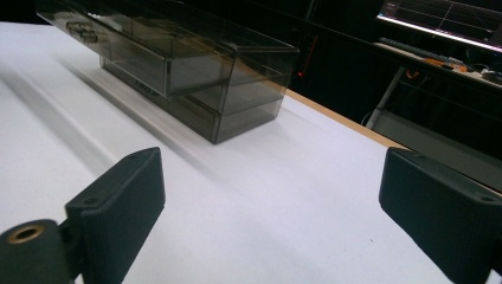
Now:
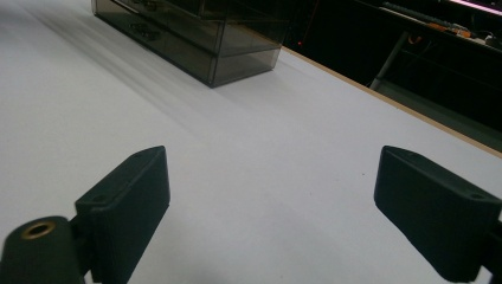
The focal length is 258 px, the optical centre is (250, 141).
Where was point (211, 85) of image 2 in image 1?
[214, 142]
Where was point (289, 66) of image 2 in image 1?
[291, 113]
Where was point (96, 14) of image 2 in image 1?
[103, 67]
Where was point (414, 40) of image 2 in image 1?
[413, 75]
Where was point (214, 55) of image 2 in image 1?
[218, 114]
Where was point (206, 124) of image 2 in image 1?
[209, 189]
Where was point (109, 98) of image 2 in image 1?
[111, 164]
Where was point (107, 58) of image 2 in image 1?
[111, 116]
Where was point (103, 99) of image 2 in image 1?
[105, 166]
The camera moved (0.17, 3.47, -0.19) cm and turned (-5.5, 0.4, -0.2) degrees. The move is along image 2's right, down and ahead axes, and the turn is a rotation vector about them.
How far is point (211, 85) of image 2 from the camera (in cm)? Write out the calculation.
Match in image 1: (214, 142)
Lens distortion: small
Corrected for the turn = (214, 142) rotated by (5.5, -0.4, 0.2) degrees = (212, 117)
Shift in y = 117 - 85 = 32 px
Pixels from centre = 117 - 141 = -24 px
Depth = (focal length * move down - pixels from centre * move ahead) / shift = (258 * 3.47 - (-24) * (-0.19)) / 32 = (895.26 - 4.56) / 32 = 890.7 / 32 = 27.8 cm
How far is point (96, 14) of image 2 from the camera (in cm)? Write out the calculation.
Match in image 1: (103, 67)
Lens distortion: small
Corrected for the turn = (103, 67) rotated by (5.5, -0.4, 0.2) degrees = (96, 38)
Shift in y = 38 - 14 = 24 px
Pixels from centre = 38 - 141 = -103 px
Depth = (focal length * move down - pixels from centre * move ahead) / shift = (258 * 3.47 - (-103) * (-0.19)) / 24 = (895.26 - 19.57) / 24 = 875.69 / 24 = 36.5 cm
